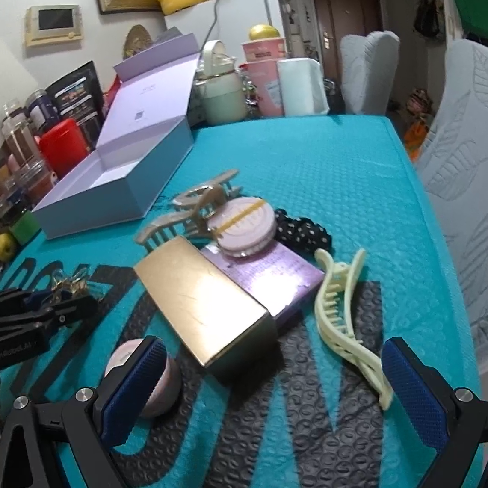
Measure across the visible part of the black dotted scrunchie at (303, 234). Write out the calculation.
True size: about 4.8 cm
Opposite edges: (276, 220), (331, 252)
Apparent size = sqrt((331 - 276)^2 + (252 - 220)^2) = 64 px
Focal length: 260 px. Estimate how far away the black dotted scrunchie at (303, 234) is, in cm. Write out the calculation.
Depth = focal length * true size / apparent size = 260 * 4.8 / 64 = 19.5 cm
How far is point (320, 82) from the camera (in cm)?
38.1
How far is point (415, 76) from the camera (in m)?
1.911
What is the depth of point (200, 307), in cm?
13.7
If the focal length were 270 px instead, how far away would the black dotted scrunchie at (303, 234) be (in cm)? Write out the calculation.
Depth = focal length * true size / apparent size = 270 * 4.8 / 64 = 20.2 cm
